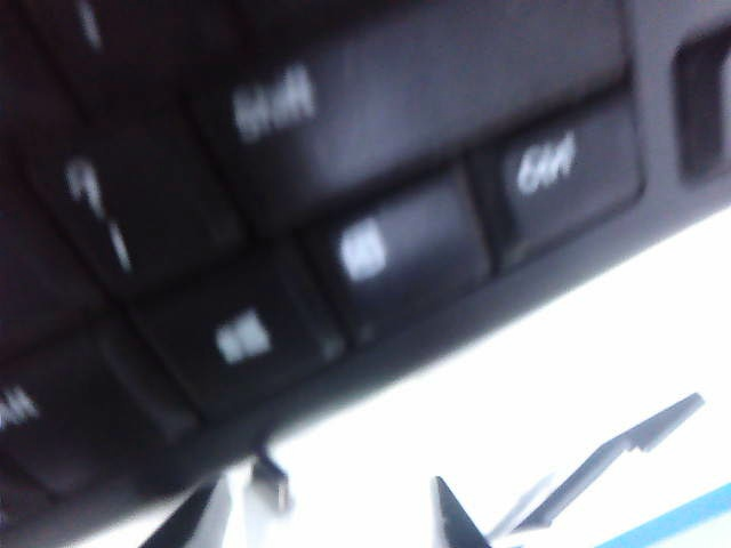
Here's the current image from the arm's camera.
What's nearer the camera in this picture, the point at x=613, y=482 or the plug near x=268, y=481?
The plug near x=268, y=481.
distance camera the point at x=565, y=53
Approx. 6.2 cm.
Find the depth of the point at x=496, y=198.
Approx. 6.8 cm.
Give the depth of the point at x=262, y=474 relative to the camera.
Approx. 9.4 cm.
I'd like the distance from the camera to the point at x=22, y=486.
Approx. 7.2 cm.
